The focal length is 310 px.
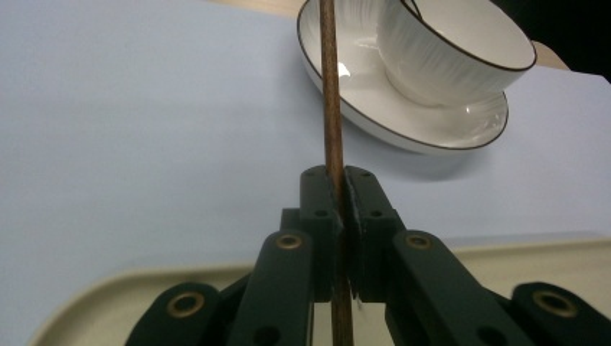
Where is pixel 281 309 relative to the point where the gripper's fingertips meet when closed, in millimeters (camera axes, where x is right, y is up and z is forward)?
(-13, -14, -64)

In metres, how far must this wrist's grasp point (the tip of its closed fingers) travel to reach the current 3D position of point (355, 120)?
0.098

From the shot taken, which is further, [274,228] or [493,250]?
[493,250]

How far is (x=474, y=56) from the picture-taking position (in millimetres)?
185

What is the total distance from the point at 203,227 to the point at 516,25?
270 millimetres

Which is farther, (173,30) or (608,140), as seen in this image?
(608,140)

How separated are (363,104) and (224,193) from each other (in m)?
0.124

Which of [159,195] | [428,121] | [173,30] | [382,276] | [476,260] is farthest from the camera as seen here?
[428,121]

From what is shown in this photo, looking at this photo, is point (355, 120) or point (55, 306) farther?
point (355, 120)

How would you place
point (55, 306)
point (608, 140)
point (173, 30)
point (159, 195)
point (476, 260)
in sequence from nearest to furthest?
point (55, 306)
point (159, 195)
point (476, 260)
point (173, 30)
point (608, 140)

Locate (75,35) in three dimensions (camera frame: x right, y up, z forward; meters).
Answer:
(-0.146, 0.087, 0.197)

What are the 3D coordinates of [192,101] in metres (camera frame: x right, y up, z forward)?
(-0.071, 0.045, 0.197)

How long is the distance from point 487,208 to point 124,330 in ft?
0.751

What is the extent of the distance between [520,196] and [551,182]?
0.047m

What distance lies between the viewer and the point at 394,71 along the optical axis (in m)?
0.226

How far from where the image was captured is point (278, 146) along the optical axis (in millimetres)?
198

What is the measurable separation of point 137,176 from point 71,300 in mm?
65

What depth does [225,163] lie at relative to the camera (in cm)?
17.9

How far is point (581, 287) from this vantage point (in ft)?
0.672

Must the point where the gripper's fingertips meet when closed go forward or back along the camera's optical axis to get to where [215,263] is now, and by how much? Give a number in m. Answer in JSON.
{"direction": "forward", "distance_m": 0.035}

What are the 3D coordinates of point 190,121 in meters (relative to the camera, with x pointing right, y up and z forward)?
(-0.069, 0.031, 0.188)

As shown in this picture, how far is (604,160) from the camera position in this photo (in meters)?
0.309

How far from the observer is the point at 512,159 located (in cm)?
26.4

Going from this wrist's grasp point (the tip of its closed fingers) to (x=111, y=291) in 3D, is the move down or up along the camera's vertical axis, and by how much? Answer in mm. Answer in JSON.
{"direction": "down", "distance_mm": 39}

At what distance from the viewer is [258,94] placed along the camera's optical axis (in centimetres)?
21.7

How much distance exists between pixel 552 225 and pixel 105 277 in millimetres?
290

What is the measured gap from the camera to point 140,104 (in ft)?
0.604
